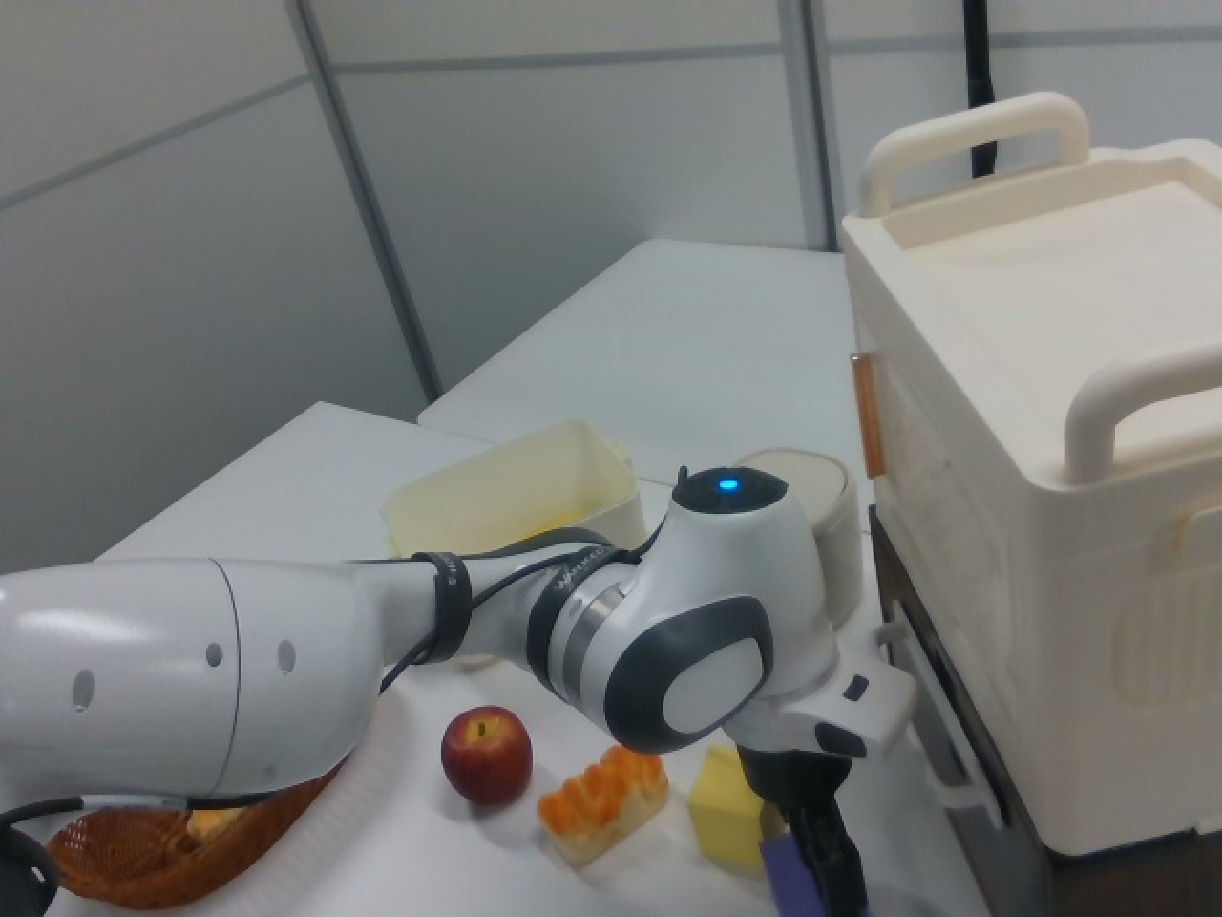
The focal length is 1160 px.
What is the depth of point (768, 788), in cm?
76.7
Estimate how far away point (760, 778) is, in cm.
76.6
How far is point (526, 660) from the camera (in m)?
0.720
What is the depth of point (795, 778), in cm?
75.5
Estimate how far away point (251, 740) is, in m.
0.503
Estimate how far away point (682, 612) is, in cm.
65.3
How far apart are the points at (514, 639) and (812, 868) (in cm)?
26.8
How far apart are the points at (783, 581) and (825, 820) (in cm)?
19.8
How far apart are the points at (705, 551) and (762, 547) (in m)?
0.034
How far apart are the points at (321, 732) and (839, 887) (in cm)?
39.9
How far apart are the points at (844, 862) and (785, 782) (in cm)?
6.3
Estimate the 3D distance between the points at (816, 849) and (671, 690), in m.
0.321
